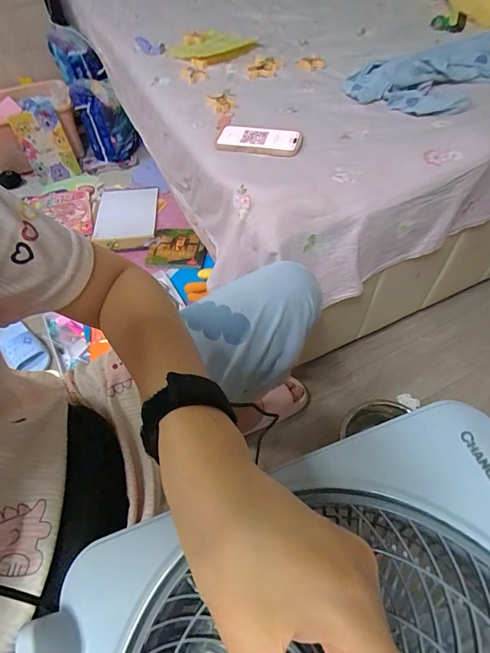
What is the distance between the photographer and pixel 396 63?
2.713 feet

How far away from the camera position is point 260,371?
51.4 centimetres

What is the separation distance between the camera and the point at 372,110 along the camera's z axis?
78.3cm

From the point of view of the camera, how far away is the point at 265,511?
163 mm

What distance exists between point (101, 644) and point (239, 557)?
172 mm

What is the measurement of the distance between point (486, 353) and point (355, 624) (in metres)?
1.031

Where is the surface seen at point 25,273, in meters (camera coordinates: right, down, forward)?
(-0.161, -0.039, 0.274)

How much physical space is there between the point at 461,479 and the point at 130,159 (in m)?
1.663

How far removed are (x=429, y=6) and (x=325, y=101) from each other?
947 mm

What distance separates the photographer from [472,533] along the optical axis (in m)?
0.229

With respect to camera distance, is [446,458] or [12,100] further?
[12,100]

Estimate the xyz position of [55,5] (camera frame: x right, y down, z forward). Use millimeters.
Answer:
(-787, -1334, 1552)

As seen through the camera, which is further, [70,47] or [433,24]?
[70,47]

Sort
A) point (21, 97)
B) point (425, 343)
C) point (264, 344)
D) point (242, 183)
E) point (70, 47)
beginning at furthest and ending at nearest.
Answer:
point (21, 97), point (70, 47), point (425, 343), point (242, 183), point (264, 344)

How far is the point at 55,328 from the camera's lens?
3.431 ft

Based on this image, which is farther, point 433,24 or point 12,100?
point 12,100

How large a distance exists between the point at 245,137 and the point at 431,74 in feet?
1.580

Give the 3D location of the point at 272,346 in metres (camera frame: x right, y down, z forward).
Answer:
(0.037, 0.027, 0.501)

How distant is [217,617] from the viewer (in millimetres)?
153

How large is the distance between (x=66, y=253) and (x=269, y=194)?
16.17 inches

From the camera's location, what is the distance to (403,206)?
0.645 meters

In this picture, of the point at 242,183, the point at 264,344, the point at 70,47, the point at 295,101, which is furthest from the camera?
the point at 70,47

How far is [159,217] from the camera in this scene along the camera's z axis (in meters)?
1.389
